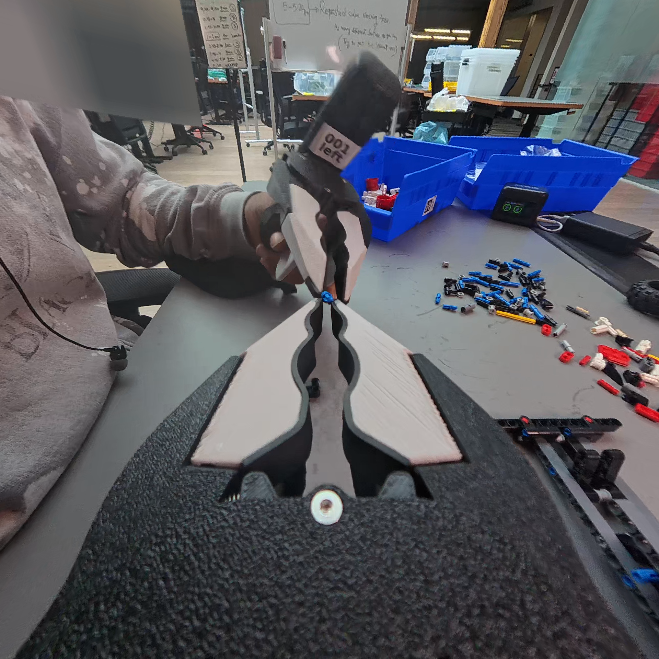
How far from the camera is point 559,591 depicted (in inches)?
1.76

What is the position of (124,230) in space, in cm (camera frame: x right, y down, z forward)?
(-24.7, -12.0, 33.4)

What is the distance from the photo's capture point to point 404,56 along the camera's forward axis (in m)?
1.898

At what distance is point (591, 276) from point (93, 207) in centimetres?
63.7

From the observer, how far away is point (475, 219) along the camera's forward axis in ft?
1.781

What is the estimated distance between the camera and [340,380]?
0.247 meters

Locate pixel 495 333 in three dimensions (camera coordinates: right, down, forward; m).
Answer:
(0.179, 0.004, 0.298)

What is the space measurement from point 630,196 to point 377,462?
4744mm

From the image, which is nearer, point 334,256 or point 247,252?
point 334,256

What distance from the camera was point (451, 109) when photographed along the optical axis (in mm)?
2451

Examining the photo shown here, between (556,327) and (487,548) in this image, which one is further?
(556,327)

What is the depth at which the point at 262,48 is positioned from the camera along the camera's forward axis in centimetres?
402.9

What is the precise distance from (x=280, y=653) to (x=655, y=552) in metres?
0.192

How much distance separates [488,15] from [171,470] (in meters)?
6.366

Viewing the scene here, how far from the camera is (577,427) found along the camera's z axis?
0.666 ft

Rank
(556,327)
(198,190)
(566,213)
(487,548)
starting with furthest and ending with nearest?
(566,213) → (198,190) → (556,327) → (487,548)

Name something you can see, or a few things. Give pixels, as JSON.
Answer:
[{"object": "blue pin", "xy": [326, 296]}]

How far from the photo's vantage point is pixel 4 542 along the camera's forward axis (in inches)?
6.04
